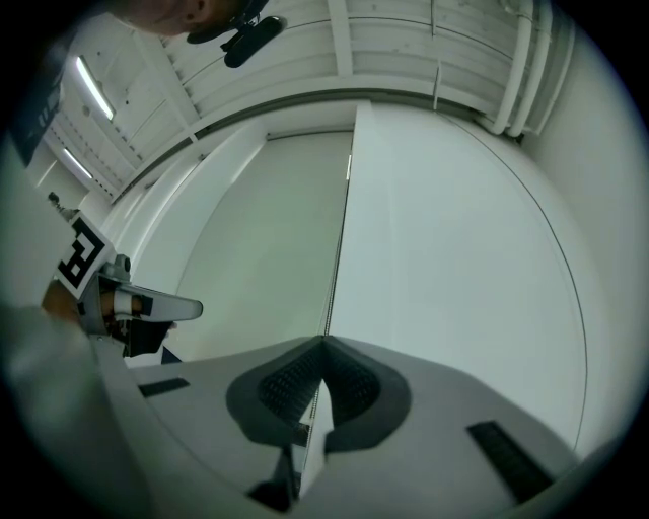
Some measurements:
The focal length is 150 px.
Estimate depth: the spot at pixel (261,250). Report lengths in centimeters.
Roughly 56.3 cm.

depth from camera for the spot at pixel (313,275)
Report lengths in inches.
Roughly 19.5 in.

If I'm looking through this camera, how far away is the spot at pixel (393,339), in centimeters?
Roughly 18.9 cm.

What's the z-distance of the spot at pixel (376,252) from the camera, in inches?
Roughly 9.9 in.

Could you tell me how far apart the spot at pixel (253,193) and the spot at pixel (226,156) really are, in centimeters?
Roughly 34.5 cm.

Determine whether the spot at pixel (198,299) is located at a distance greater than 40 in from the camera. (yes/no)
No.

